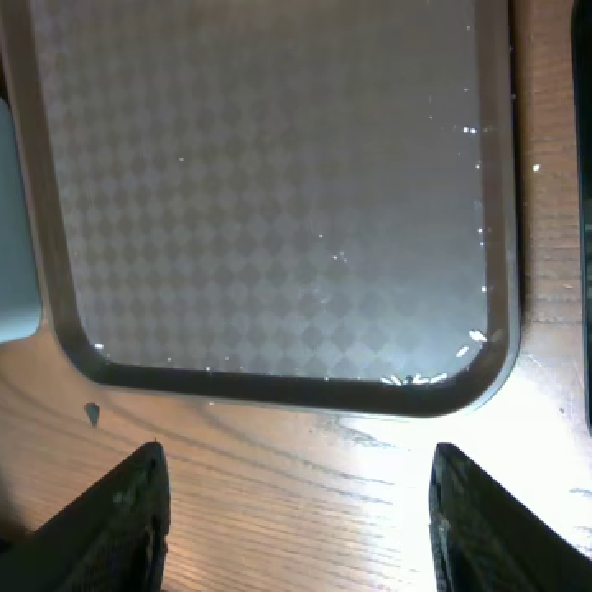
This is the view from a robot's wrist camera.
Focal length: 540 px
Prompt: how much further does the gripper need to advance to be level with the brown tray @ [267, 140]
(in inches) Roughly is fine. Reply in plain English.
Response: The fingertips would draw level with the brown tray @ [267, 140] after a forward move of 8 inches.

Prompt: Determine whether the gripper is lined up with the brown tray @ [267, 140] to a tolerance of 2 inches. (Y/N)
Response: Y

